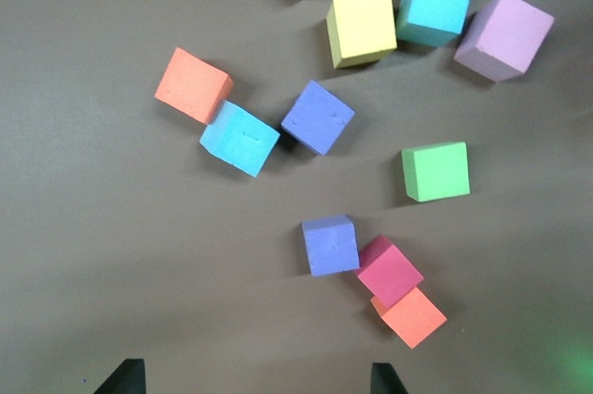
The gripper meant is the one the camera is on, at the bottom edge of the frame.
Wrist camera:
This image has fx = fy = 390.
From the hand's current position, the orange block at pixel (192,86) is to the left.
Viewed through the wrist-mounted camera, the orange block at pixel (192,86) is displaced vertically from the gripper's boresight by 0.204 meters up.
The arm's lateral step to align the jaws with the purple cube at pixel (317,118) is 0.049 meters right.
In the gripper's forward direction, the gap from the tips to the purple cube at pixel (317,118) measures 0.278 meters.
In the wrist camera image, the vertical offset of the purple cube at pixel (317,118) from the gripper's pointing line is 0.170 meters up.
